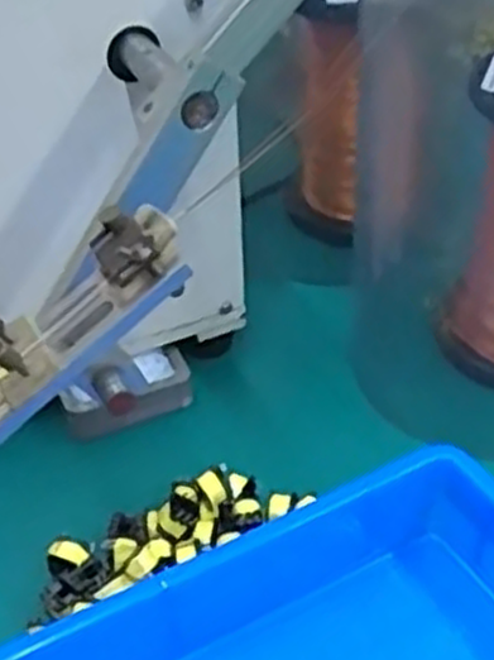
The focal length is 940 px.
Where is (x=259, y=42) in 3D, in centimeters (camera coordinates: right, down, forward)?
(0.6, -14.4, 47.4)

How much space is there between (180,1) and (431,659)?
0.38m

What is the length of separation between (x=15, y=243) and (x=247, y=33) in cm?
18.7

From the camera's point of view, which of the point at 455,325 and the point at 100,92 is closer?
the point at 100,92

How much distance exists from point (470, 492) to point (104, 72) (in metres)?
0.31

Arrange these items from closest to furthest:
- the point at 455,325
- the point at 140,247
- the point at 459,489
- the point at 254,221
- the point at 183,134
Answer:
the point at 140,247 < the point at 183,134 < the point at 459,489 < the point at 455,325 < the point at 254,221

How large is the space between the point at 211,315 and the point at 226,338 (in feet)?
0.11

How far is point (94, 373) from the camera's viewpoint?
1.491ft

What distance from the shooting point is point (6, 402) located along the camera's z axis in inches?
17.15

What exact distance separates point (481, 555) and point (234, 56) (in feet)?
0.97

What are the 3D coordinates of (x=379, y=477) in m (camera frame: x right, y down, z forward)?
(0.073, 0.081, 0.513)

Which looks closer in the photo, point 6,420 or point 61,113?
point 6,420

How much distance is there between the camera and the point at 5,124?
1.636ft

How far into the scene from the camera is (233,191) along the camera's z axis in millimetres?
596

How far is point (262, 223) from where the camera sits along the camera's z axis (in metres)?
0.83

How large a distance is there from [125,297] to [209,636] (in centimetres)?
19.0

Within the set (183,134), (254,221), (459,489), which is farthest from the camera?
(254,221)

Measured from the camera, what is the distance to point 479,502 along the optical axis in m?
0.51

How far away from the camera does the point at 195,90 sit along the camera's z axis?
1.498ft

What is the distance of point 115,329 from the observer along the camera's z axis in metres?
0.44

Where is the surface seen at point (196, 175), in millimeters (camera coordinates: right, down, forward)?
(-26, -80, 490)

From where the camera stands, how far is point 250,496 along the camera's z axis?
1.851ft

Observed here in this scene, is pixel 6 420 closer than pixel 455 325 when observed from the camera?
Yes
